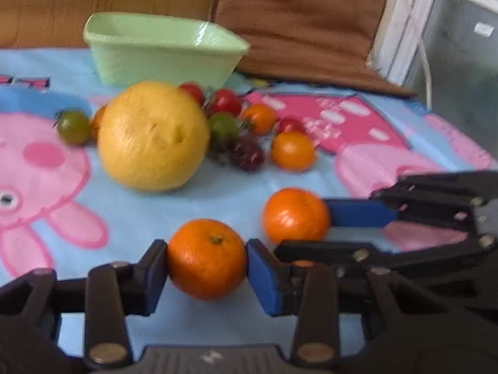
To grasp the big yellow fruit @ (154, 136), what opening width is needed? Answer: 2.6 inches
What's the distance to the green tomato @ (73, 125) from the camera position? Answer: 9.2 inches
